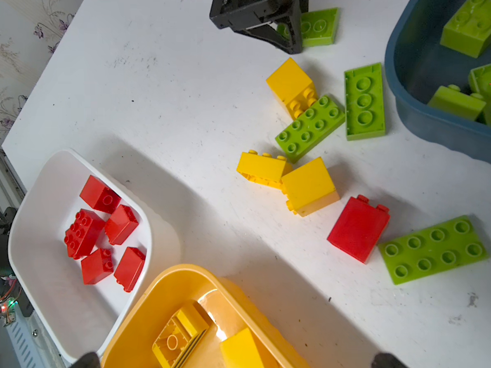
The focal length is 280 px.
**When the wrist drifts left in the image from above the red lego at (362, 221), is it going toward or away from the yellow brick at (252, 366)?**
Toward

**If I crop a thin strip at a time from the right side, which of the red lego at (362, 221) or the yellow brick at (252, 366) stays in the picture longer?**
The yellow brick

